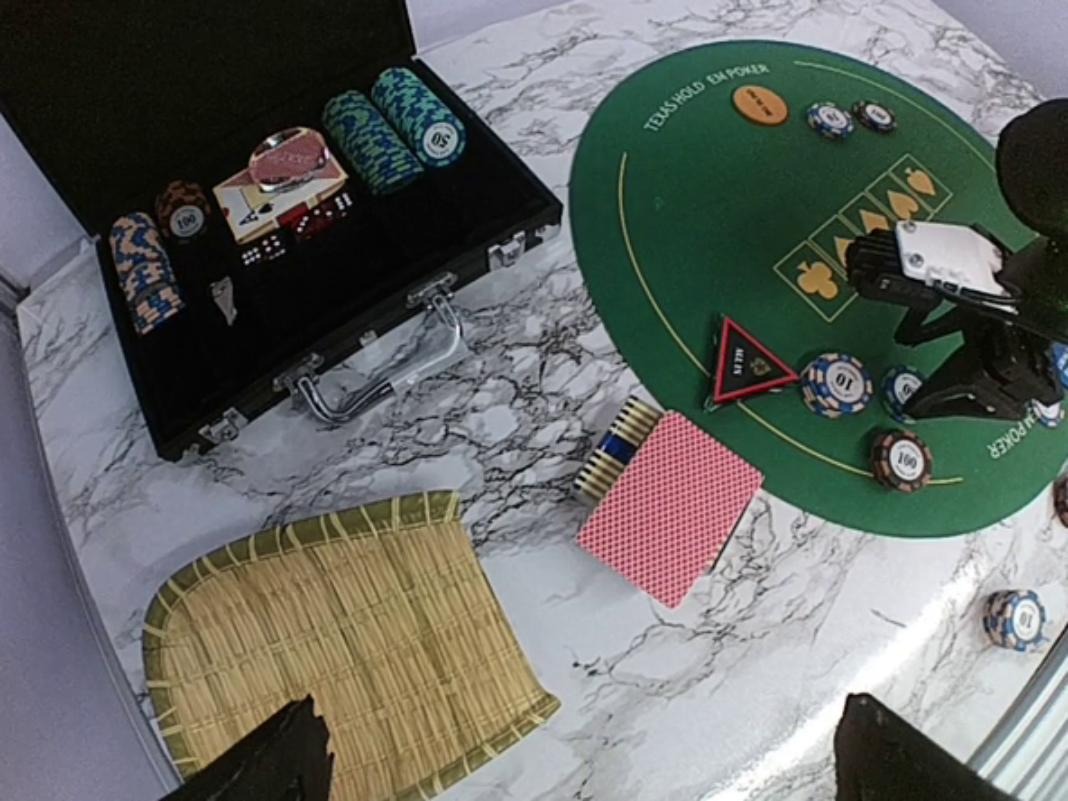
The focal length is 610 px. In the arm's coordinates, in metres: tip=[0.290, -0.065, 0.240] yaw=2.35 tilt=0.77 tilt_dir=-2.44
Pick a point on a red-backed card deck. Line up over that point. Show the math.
Red-backed card deck: pixel (661, 529)
Where the gripper would land: (549, 667)
Gap right in the image ≈ 0.057 m
Gap up in the image ≈ 0.070 m
Image right, in the arm's axes = (cos(yaw), sin(yaw)) = (cos(2.35), sin(2.35)) = (-0.703, 0.711)
Image up, in the arm's axes = (-sin(yaw), cos(yaw)) = (-0.711, -0.703)
Move = gap right × image right + gap up × image up = 0.057 × (-0.703, 0.711) + 0.070 × (-0.711, -0.703) = (-0.090, -0.009) m
Target = tip + move = (0.290, -0.065) + (-0.090, -0.009) = (0.200, -0.074) m
Length of the move = √((-0.090)² + (-0.009)²) = 0.090 m
Lined up before the move (within 0.02 m)? 0.090 ≥ 0.02, so no
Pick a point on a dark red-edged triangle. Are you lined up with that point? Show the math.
Dark red-edged triangle: pixel (749, 368)
Where the gripper would land: (549, 667)
Gap right in the image ≈ 0.123 m
Gap up in the image ≈ 0.172 m
Image right, in the arm's axes = (cos(yaw), sin(yaw)) = (cos(2.35), sin(2.35)) = (-0.703, 0.711)
Image up, in the arm's axes = (-sin(yaw), cos(yaw)) = (-0.711, -0.703)
Move = gap right × image right + gap up × image up = 0.123 × (-0.703, 0.711) + 0.172 × (-0.711, -0.703) = (-0.209, -0.033) m
Target = tip + move = (0.290, -0.065) + (-0.209, -0.033) = (0.081, -0.098) m
Length of the move = √((-0.209)² + (-0.033)²) = 0.212 m
Lined up (within 0.02 m)? 0.212 ≥ 0.02, so no
